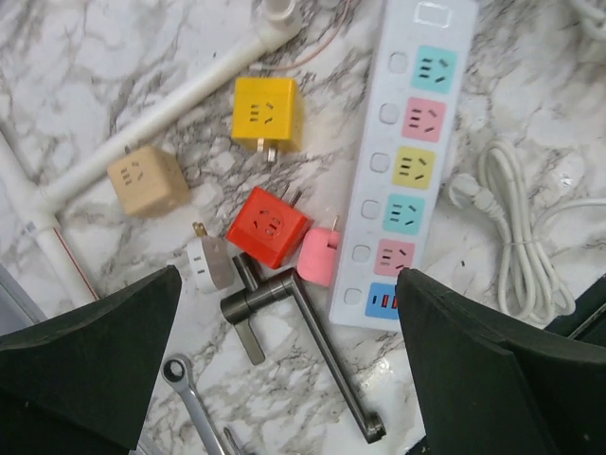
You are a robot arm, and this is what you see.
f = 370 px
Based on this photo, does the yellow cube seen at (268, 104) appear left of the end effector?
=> Yes
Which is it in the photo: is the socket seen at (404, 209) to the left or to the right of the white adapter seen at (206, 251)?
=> Right
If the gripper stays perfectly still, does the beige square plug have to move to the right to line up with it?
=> Yes
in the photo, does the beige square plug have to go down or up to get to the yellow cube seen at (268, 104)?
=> Up
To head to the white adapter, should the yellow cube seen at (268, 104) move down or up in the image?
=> Down
